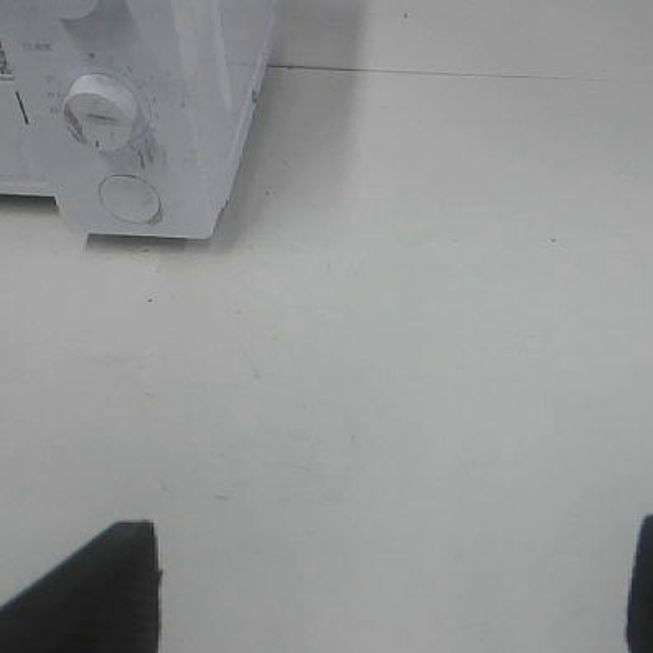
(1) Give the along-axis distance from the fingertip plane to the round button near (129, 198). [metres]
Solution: 0.403 m
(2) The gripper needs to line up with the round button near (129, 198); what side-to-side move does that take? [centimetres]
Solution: left by 15.2 cm
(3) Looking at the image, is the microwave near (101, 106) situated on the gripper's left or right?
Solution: left
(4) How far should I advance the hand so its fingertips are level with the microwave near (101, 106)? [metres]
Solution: 0.355 m
